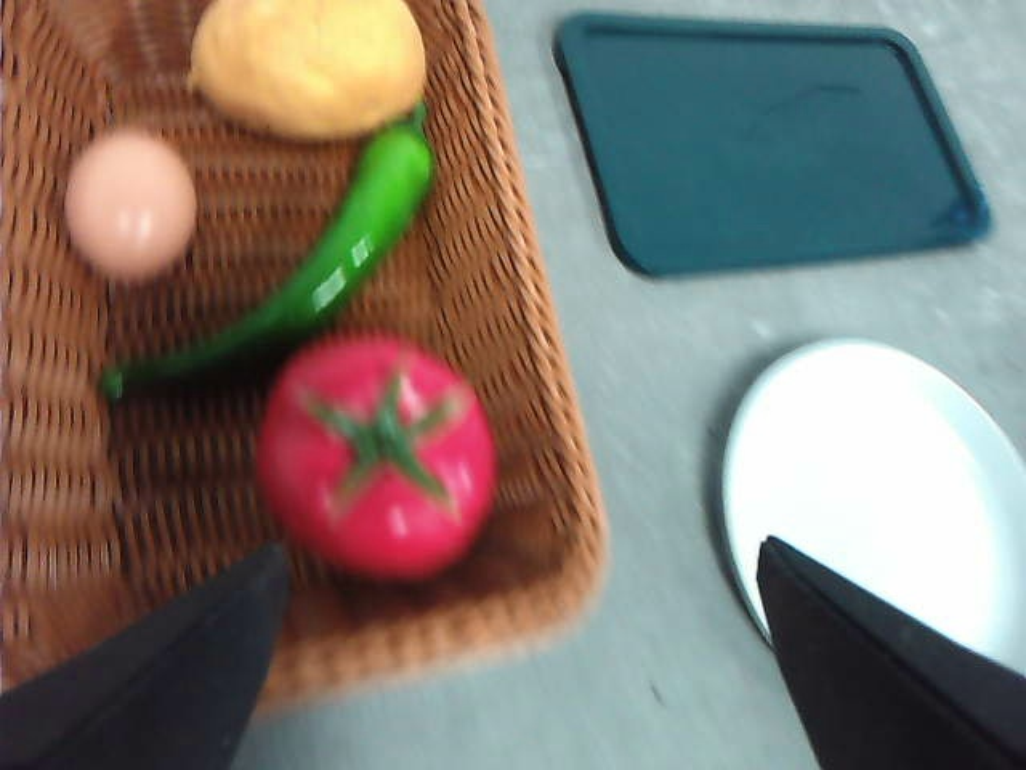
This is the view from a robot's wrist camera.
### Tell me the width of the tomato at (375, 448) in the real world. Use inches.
Best guess: 3.1 in.

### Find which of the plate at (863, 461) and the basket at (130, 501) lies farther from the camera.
The farther one is the plate.

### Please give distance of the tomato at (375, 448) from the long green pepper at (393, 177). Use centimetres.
~13.2 cm

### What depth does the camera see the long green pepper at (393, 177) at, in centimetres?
Looks like 30.5 cm.

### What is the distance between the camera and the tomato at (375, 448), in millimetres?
Looks like 228 mm.

